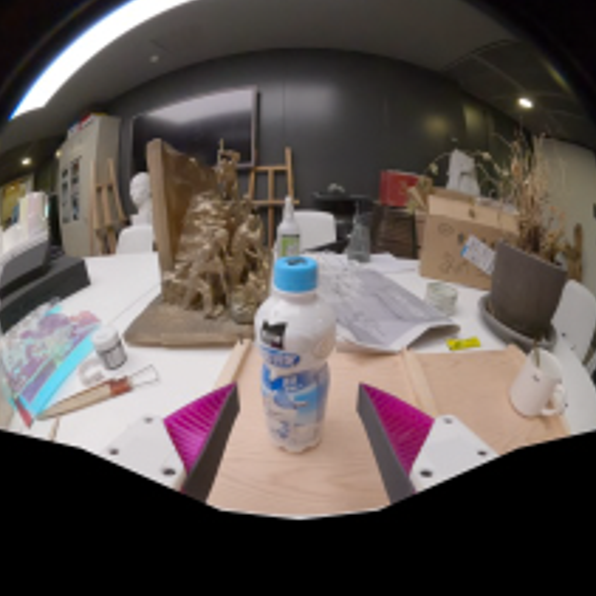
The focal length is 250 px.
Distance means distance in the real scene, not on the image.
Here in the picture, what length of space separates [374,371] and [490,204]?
26.74 inches

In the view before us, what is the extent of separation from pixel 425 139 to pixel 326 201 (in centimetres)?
135.0

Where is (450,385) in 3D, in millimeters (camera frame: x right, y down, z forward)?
(236, 137, 311)

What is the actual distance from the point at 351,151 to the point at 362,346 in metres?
2.285

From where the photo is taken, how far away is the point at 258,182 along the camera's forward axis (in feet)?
7.264

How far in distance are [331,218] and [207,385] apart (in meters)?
1.515

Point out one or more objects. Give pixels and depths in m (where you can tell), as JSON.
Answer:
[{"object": "light wooden table", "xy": [464, 399], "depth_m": 0.279}, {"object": "brown sculpture", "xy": [199, 258], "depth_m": 0.425}, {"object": "clear glass cup", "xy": [442, 298]}, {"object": "clear plastic water bottle", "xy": [298, 346]}, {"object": "cardboard box", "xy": [464, 244], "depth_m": 0.640}]

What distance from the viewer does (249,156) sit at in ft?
6.669

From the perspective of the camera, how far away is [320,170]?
214.3cm

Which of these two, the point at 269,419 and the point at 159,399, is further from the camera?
the point at 159,399

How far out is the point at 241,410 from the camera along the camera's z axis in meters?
0.288

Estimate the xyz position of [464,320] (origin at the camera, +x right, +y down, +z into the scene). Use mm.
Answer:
(400, 56, 493)

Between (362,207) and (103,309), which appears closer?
(103,309)

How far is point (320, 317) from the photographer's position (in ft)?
0.569

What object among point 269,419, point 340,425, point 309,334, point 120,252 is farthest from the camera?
point 120,252

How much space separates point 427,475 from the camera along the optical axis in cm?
6.0

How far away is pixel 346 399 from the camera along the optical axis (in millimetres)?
308

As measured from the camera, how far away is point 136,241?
1535mm
